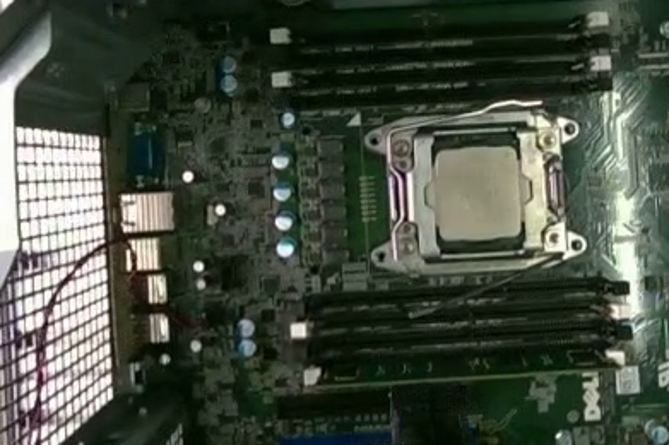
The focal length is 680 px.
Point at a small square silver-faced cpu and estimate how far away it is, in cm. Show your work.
Position in the image: (476, 182)
Edge pixels: (388, 196), (563, 185)
Apparent size = √((563 − 388)² + (196 − 185)²) = 175 px
True size ≈ 8.3 cm
Distance from the camera = focal length × true size ÷ apparent size = 680 × 8.3 ÷ 175 = 32.3 cm
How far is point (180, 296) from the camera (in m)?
0.321
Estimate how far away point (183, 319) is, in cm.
32.0
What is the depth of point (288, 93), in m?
0.314
